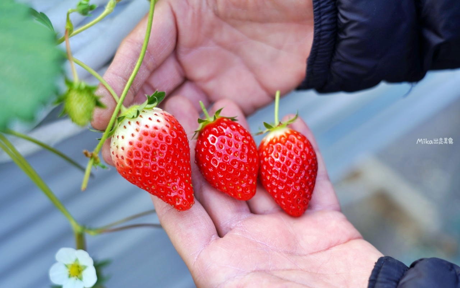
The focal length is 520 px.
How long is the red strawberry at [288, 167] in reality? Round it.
0.06 metres.
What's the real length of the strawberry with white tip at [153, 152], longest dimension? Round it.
0.05 metres.
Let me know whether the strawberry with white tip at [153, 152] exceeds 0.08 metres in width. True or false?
False.
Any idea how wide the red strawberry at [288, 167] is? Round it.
0.03 metres.
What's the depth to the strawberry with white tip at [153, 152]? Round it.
0.22 metres.
